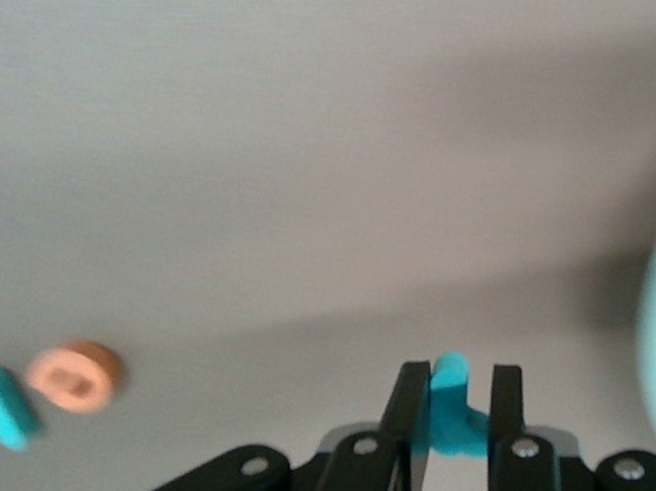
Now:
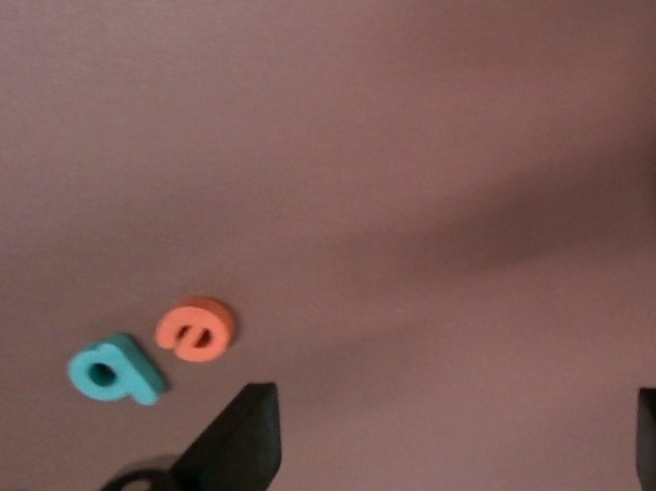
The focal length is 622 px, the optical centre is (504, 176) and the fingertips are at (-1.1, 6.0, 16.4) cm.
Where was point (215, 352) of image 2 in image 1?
[92, 405]
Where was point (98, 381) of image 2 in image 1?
out of view
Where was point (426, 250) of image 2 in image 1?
[348, 341]
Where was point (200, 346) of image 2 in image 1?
[78, 395]
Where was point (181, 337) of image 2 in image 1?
[59, 383]
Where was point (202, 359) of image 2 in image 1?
[77, 409]
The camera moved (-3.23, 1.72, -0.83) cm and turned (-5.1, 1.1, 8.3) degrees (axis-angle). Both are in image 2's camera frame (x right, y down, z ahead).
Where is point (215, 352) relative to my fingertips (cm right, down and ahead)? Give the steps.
Same point in image 1: (92, 405)
Lens distortion: small
Without the rotation = (92, 405) rotated by (5.1, -1.1, -8.3) degrees = (121, 403)
Parallax in x = 121 - 215 = -94 px
Pixels from centre = 121 - 504 = -383 px
Depth = (focal length * move right - pixels from centre * move ahead) / parallax = (622 * (-3.23) - (-383) * (-0.83)) / (-94) = (-2009.06 - 317.89) / (-94) = -2326.95 / (-94) = 24.8 cm
Right of the camera: about -11.7 cm
Down from the camera: about 7.1 cm
Offset = (right, down, depth) - fingertips = (-11.7, 7.1, 24.8) - (-1.1, 6.0, 16.4) = (-10.6, 1.1, 8.4) cm
Would closing now pinch that exact spot? no
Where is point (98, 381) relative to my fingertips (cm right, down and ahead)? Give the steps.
Same point in image 1: out of view, so can't triangulate
Depth: about 24.3 cm
Right of the camera: about -16.1 cm
Down from the camera: about 8.1 cm
Offset = (right, down, depth) - fingertips = (-16.1, 8.1, 24.3) - (-1.1, 6.0, 16.4) = (-15.0, 2.1, 7.9) cm
Would closing now pinch that exact spot? no
